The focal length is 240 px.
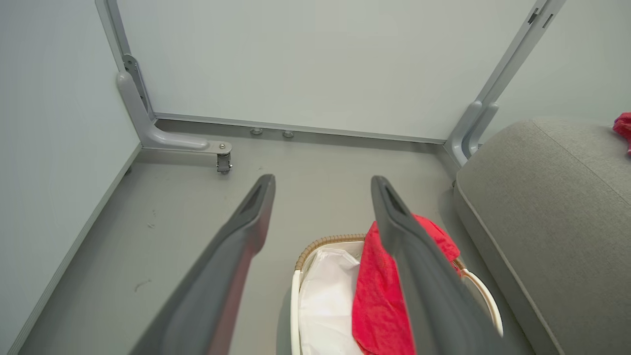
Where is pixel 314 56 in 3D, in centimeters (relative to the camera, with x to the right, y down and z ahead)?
(-0.5, -28.1, 60.0)

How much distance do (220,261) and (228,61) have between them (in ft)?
2.051

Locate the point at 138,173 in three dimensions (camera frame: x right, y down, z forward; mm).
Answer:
(-457, 11, 607)

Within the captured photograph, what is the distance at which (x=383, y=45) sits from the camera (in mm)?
595

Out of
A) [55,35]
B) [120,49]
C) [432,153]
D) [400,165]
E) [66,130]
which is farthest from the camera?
[432,153]

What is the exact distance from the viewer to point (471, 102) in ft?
2.421

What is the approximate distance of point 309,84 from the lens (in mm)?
650

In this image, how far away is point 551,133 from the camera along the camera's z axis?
444 mm

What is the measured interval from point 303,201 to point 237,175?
0.646 ft

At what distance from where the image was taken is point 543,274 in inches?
15.70

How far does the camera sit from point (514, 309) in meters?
0.467

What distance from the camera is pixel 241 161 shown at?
2.297 feet

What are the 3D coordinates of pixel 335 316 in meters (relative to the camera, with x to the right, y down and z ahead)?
(0.033, 0.251, 0.407)

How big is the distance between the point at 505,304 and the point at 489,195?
24.3 cm

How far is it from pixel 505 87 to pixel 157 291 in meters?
1.023

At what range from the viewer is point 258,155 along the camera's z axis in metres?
0.730

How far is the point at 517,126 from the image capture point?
1.642ft

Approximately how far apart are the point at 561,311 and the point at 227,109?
0.823m

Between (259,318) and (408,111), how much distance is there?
26.32 inches

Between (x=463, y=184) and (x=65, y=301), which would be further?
(x=463, y=184)

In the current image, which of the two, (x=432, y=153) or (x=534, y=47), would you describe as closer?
(x=534, y=47)

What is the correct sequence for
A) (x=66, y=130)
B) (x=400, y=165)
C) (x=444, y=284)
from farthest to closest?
(x=400, y=165), (x=66, y=130), (x=444, y=284)

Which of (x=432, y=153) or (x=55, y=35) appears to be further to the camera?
(x=432, y=153)
